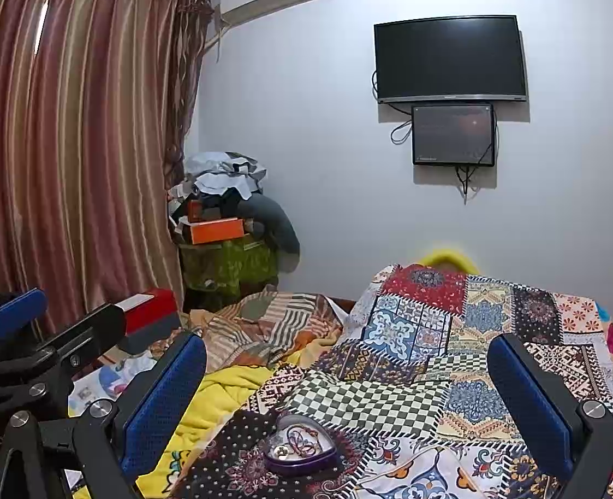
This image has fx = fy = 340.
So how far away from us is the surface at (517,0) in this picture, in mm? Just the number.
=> 1061
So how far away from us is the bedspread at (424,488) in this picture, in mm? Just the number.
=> 337
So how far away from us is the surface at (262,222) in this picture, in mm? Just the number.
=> 1842
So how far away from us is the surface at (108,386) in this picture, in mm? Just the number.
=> 823
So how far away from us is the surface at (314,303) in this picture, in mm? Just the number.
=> 1288
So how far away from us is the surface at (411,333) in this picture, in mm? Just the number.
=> 797
